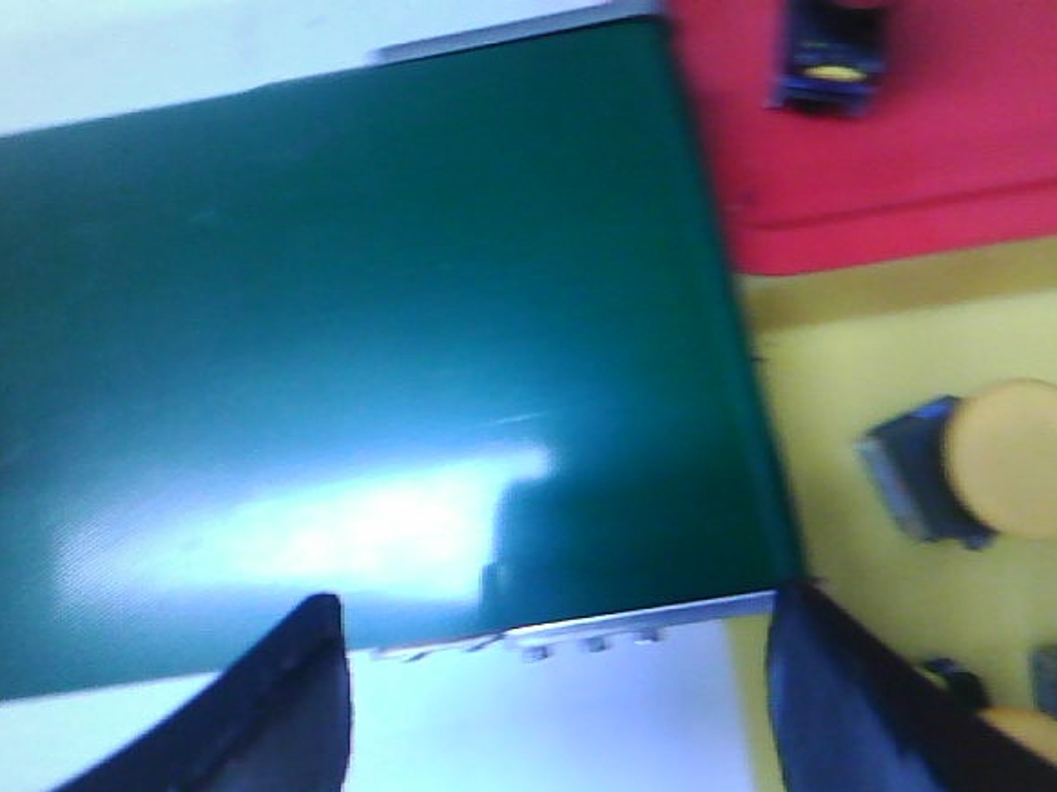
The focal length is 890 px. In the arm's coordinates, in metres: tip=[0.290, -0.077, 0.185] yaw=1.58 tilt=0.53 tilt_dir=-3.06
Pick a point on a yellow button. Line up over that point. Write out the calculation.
Yellow button: pixel (1030, 453)
Where the gripper would land: (596, 615)
Error right in the image ≈ 0.102 m
Error up in the image ≈ 0.035 m
Image right, in the arm's axes = (cos(yaw), sin(yaw)) = (cos(1.58), sin(1.58)) = (-0.009, 1.000)
Image up, in the arm's axes = (-sin(yaw), cos(yaw)) = (-1.000, -0.009)
Move = error right × image right + error up × image up = 0.102 × (-0.009, 1.000) + 0.035 × (-1.000, -0.009) = (-0.036, 0.102) m
New position = tip + move = (0.290, -0.077) + (-0.036, 0.102) = (0.254, 0.025) m
Length of the move = √((-0.036)² + 0.102²) = 0.108 m
Already lined up (within 0.02 m)? 0.108 ≥ 0.02, so no
